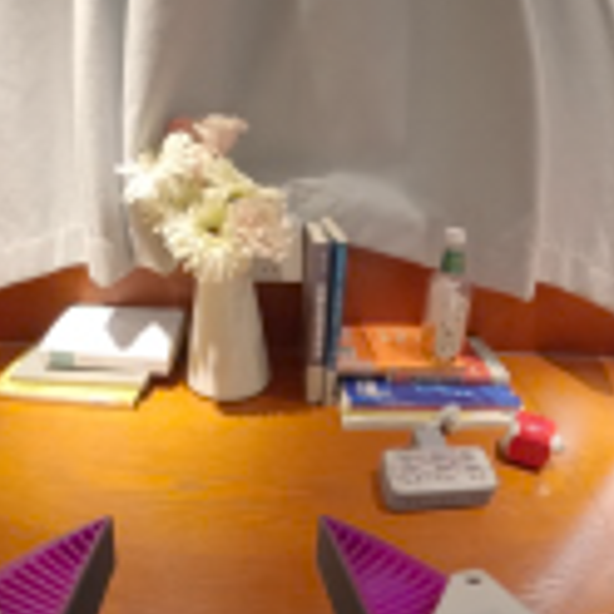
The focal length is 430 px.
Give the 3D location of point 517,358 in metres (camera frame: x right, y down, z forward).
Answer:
(0.427, 0.088, 0.785)

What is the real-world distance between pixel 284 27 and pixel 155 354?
55.8 centimetres

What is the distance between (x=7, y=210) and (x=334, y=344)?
0.55 metres

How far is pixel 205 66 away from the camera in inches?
22.13

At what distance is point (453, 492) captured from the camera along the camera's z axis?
1.416 feet

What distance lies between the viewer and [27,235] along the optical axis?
1.951 ft

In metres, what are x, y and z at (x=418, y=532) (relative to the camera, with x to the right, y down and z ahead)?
(0.131, 0.231, 0.407)

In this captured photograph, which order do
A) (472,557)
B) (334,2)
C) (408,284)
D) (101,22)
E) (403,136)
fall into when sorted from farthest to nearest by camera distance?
(408,284)
(403,136)
(334,2)
(101,22)
(472,557)

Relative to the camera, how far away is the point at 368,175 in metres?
0.70

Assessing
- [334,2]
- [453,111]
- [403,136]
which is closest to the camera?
[334,2]

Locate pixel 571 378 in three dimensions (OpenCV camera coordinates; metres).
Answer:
(0.537, 0.118, 0.724)

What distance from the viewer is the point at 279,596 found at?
0.33 metres

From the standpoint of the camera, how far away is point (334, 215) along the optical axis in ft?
2.26

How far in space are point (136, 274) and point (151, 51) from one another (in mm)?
407

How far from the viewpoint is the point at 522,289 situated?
615 millimetres

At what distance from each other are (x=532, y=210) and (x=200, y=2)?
0.55m

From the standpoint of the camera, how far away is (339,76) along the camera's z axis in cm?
62.6

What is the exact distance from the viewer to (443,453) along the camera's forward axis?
0.48 meters

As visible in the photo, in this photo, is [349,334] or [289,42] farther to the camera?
[349,334]

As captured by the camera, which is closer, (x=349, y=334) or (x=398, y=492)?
(x=398, y=492)

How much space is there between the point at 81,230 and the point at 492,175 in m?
0.69

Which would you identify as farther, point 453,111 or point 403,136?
point 403,136

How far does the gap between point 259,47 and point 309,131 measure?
0.16m
